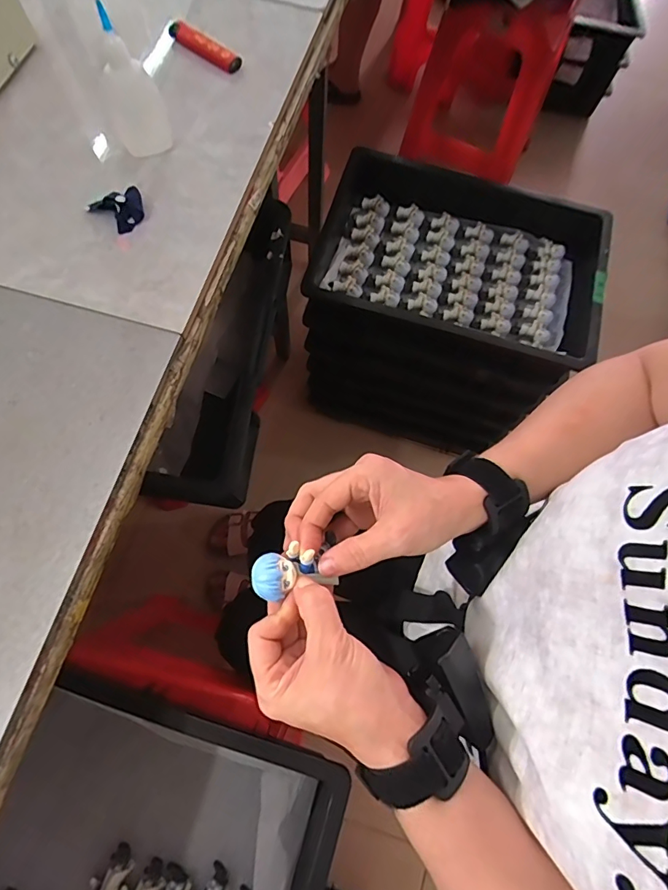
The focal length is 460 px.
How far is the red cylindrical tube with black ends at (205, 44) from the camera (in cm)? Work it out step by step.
Opposite edges: (169, 26), (240, 69)
Real size ≈ 8.1 cm
Size in the image = √((240 − 169)² + (69 − 26)²) = 83 px
Distance = focal length × real size / size in the image = 460 × 8.1 / 83 = 44.9 cm
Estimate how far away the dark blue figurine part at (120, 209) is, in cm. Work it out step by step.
Opposite edges: (89, 213), (136, 187)
Real size ≈ 4.4 cm
Size in the image = √((136 − 89)² + (213 − 187)²) = 54 px
Distance = focal length × real size / size in the image = 460 × 4.4 / 54 = 37.5 cm
